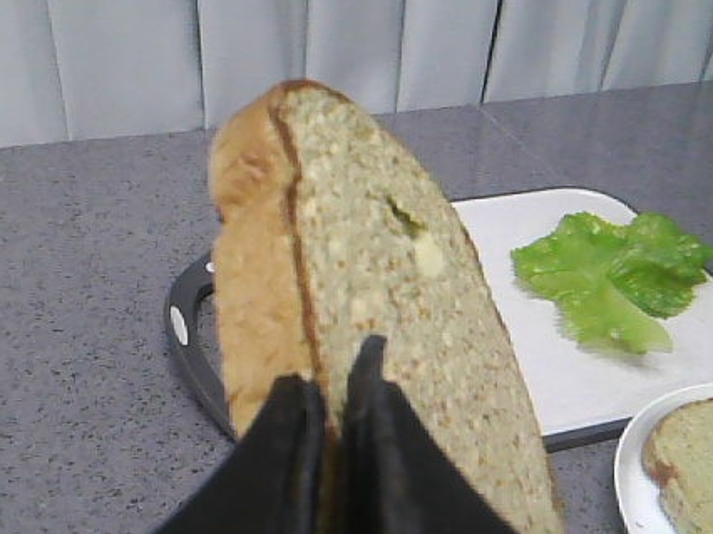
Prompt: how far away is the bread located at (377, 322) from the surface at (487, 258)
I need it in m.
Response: Just about 0.442 meters.

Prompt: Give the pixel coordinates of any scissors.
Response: No scissors in view, so I can't say.

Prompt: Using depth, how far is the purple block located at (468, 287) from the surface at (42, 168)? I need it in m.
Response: The camera can't see the purple block from here.

